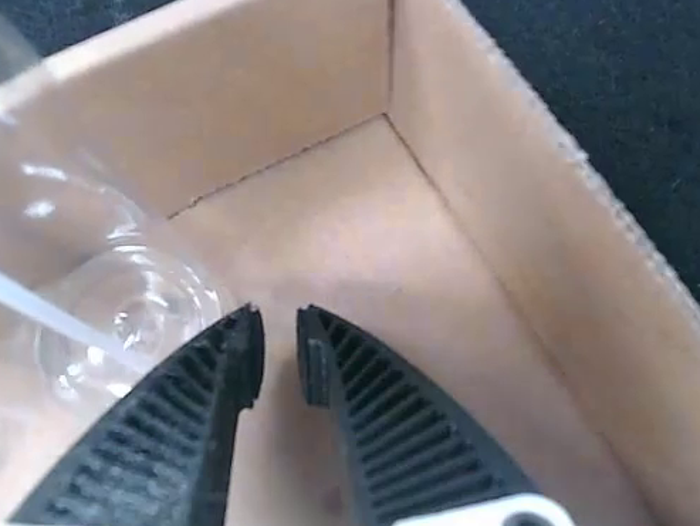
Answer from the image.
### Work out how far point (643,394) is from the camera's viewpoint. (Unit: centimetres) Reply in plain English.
Around 11.3 cm.

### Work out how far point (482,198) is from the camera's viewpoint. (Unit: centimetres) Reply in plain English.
Around 13.4 cm.

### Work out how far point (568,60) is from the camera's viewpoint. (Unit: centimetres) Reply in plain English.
Around 16.4 cm.

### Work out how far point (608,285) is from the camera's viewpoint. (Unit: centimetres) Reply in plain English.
Around 10.5 cm.

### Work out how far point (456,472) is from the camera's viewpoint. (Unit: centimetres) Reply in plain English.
Around 9.0 cm.

